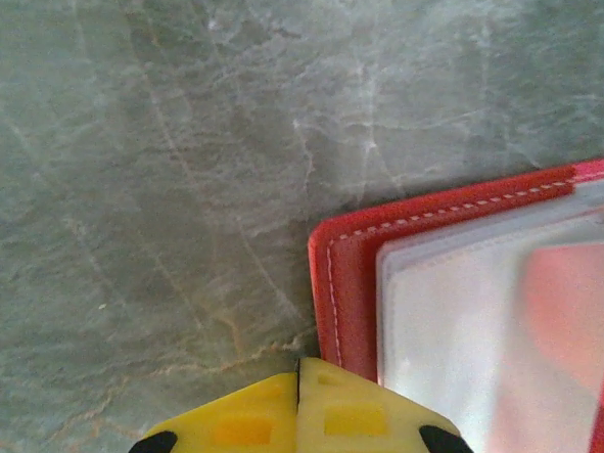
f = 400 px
Tell me the distance from the viewpoint to pixel 112,169. [cm] Tell me briefly. -> Pixel 112,169 is at a depth of 6.8 centimetres.
Let me check the distance from pixel 429,329 to pixel 509,348. [cm] Tell me briefly. -> The distance from pixel 429,329 to pixel 509,348 is 2.1 centimetres.
What distance separates pixel 509,348 from the camera in cm? Tell me briefly. -> The distance from the camera to pixel 509,348 is 9.0 centimetres.
